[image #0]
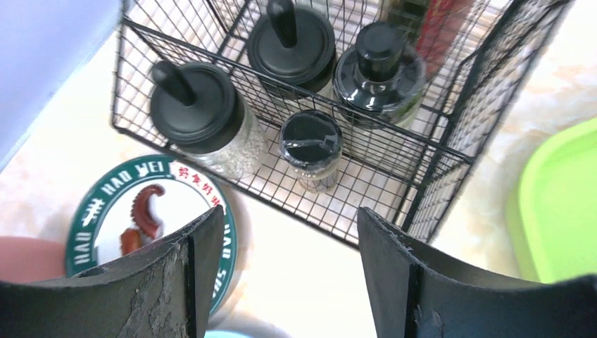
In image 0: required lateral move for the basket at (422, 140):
Right.
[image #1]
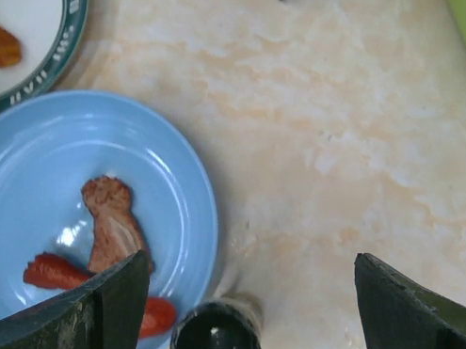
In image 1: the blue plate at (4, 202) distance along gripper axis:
11.2 centimetres.
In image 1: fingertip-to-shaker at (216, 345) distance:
5.8 centimetres.
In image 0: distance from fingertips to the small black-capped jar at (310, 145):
5.7 centimetres.
